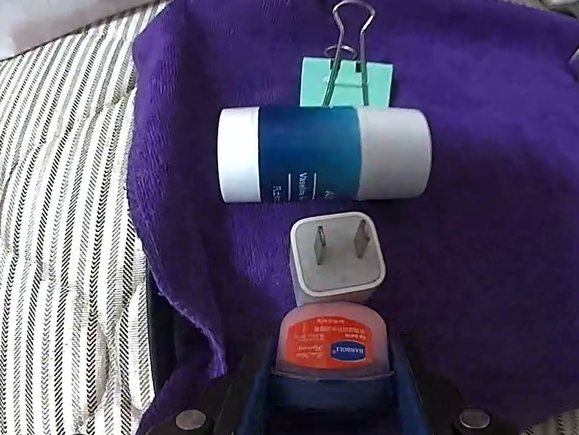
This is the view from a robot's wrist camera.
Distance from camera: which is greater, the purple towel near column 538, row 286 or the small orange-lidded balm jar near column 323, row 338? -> The purple towel.
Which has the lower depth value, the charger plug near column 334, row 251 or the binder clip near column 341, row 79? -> The charger plug.
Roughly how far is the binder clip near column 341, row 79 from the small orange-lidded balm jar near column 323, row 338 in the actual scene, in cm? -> 11.5 centimeters.
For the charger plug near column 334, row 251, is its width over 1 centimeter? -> Yes.
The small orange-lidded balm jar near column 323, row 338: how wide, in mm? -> 32 millimeters.
